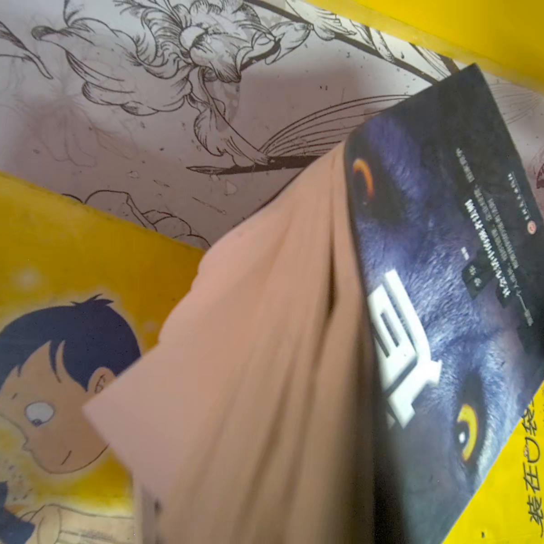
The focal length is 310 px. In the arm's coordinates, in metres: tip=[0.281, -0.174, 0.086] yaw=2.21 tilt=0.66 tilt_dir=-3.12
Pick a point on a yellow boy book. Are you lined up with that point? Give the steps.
Yellow boy book: pixel (31, 291)
Going straight down, the gripper lands at: (232, 372)
Gap right in the image ≈ -0.074 m
Gap up in the image ≈ 0.043 m
Image right, in the arm's axes = (cos(yaw), sin(yaw)) = (cos(2.21), sin(2.21)) = (-0.597, 0.803)
Image up, in the arm's axes = (-sin(yaw), cos(yaw)) = (-0.803, -0.597)
Move = gap right · image right + gap up · image up = -0.074 · (-0.597, 0.803) + 0.043 · (-0.803, -0.597) = (0.010, -0.085) m
Target = tip + move = (0.281, -0.174) + (0.010, -0.085) = (0.291, -0.259) m
Length of the move = √(0.010² + (-0.085)²) = 0.086 m
Lined up (within 0.02 m)? 0.086 ≥ 0.02, so no
